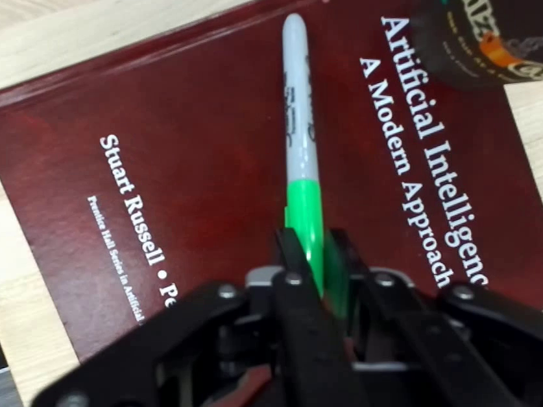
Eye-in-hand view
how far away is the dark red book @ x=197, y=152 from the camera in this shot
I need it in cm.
22.1 cm
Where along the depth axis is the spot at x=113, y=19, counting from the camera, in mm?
249 mm
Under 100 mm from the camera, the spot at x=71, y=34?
No
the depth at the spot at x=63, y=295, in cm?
21.2 cm
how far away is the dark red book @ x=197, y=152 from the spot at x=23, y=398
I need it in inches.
6.5 in
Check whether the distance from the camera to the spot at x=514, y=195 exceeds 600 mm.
No
